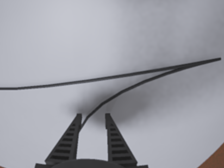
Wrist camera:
As far as I can tell, point <203, 156> is 26.8 centimetres from the camera.
The estimated depth of point <106, 77> from the camera is 14.7 centimetres.
The vector from point <8, 116> to point <145, 154> has a length of 21.8 centimetres.
Between point <82, 149> and point <8, 116>, the lens is nearest to point <8, 116>.
Measured from the camera, point <145, 154> is 23.5 centimetres away.
In this image, the depth of point <51, 91> is roughly 15.7 centimetres.
The real-world distance between point <51, 91> and point <82, 149> is approximately 11.2 centimetres.
Measured point to point, point <106, 77> and point <203, 156> are 28.4 centimetres apart.
